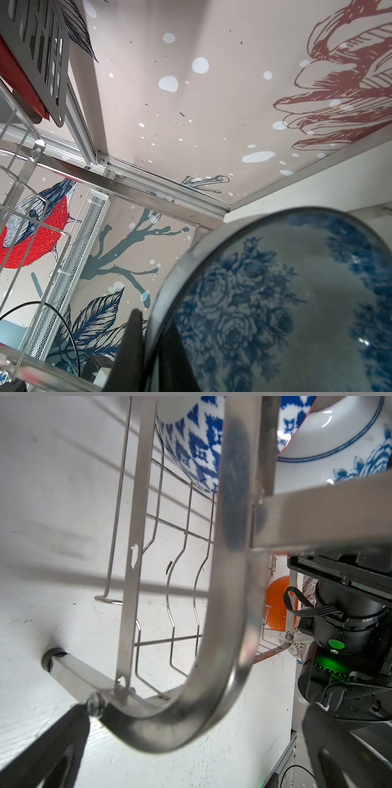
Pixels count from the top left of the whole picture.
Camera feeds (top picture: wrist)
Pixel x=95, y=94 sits 393 mm from the camera.
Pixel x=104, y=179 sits 198 mm from the camera.
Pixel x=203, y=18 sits 241 mm from the camera.
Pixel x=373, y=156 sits 271 mm from the camera.
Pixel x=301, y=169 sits 423 mm from the camera.
